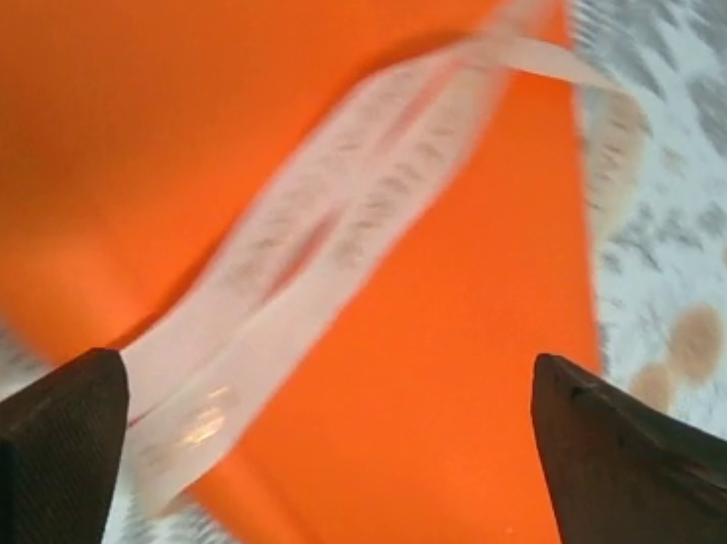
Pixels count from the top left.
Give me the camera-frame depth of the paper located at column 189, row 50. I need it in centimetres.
It's about 21.9 centimetres away.

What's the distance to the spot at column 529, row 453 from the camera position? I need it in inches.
12.0 inches from the camera.

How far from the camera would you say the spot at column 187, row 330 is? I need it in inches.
It's about 8.9 inches away.

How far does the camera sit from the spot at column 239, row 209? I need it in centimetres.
Maybe 23.7 centimetres.

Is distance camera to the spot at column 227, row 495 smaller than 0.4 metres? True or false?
true

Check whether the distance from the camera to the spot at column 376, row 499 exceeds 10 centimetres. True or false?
true

